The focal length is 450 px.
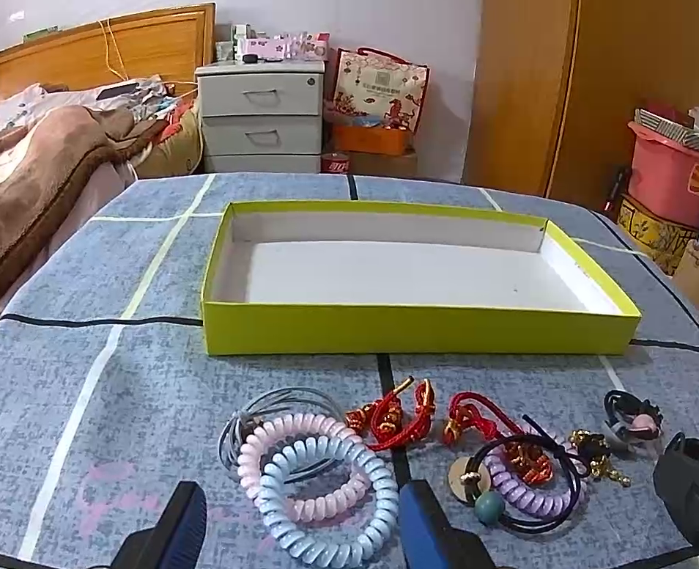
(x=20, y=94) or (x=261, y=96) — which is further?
(x=20, y=94)

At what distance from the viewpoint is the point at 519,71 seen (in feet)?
4.070

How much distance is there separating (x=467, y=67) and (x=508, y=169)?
62.1 cm

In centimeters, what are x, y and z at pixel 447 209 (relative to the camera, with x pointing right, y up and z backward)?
(8.1, 6.4, -36.7)

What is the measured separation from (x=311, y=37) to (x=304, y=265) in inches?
60.05

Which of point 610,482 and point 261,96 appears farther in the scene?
point 261,96

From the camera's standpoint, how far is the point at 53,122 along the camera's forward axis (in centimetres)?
84.2

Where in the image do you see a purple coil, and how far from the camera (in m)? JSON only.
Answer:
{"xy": [520, 493], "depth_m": 0.168}

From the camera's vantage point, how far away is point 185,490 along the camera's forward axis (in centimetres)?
10.0

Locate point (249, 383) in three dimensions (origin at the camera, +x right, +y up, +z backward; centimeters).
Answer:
(-5.0, -4.9, -21.9)

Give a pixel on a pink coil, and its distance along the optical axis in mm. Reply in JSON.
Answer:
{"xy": [256, 449], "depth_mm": 174}

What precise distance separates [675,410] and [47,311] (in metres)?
0.422

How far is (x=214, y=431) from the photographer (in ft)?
0.629

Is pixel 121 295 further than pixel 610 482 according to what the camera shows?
Yes

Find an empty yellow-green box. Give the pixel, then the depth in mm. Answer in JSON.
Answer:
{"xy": [418, 328], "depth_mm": 238}

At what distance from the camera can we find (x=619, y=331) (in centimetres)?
25.8

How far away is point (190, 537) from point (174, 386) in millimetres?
132

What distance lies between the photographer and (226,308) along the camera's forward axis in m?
0.219

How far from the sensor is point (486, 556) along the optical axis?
0.079 m

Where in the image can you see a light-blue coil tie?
(366, 530)

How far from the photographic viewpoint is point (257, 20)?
5.202 ft
